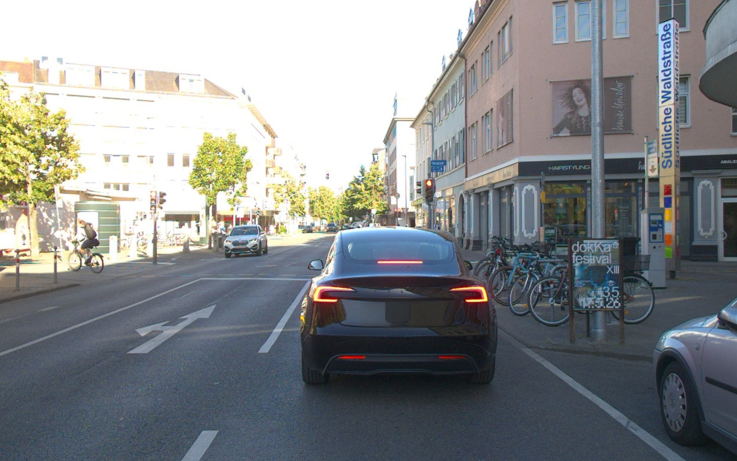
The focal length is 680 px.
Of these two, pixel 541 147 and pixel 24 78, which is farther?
pixel 24 78

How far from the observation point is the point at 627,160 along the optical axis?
85.0 ft

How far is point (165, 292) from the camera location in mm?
15876

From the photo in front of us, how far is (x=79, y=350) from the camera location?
848 cm

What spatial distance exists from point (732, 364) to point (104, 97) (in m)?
82.5

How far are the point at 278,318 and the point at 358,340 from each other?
5.43 metres

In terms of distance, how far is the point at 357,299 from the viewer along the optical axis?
19.0 feet

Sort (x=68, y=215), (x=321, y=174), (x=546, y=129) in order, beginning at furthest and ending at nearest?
1. (x=321, y=174)
2. (x=68, y=215)
3. (x=546, y=129)

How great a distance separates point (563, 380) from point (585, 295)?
85.4 inches

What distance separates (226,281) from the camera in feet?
59.9

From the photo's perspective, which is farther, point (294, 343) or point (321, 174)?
point (321, 174)

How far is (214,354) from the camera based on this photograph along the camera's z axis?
8013 millimetres

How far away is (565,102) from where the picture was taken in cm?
2674

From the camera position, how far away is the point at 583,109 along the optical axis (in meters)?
26.5

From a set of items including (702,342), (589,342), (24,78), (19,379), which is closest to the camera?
(702,342)

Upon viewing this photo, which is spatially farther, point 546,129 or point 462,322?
point 546,129

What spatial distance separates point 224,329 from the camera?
9758mm

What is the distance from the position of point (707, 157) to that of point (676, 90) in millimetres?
9685

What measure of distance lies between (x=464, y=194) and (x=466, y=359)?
35281 millimetres

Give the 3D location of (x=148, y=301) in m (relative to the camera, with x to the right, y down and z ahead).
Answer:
(-4.56, 1.39, 14.05)

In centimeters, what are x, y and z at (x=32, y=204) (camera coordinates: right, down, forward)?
(-1948, -143, 3936)

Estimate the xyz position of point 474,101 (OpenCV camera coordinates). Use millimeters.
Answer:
(5830, -6740, 36975)

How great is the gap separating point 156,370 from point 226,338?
189 cm
